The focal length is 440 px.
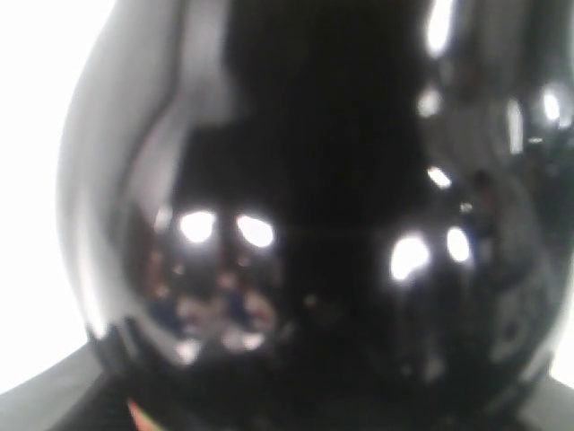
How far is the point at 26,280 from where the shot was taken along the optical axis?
0.775 ft

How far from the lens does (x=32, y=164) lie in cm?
30.7

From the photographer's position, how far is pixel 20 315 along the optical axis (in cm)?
22.0

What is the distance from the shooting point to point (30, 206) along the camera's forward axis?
278mm

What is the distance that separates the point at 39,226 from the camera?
0.265 meters

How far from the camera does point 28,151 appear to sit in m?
0.316

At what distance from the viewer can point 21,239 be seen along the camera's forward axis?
0.258 meters

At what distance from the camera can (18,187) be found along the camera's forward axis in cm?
29.2

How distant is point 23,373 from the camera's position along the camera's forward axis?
0.652 feet
